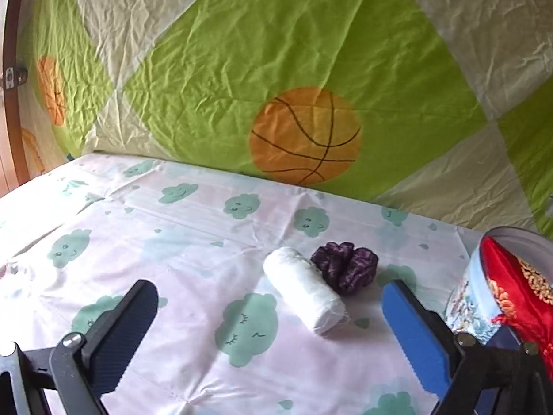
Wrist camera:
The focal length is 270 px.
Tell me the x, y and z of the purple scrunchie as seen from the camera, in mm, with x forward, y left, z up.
(219, -66, -54)
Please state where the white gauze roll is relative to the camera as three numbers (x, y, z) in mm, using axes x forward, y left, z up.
(198, -24, -59)
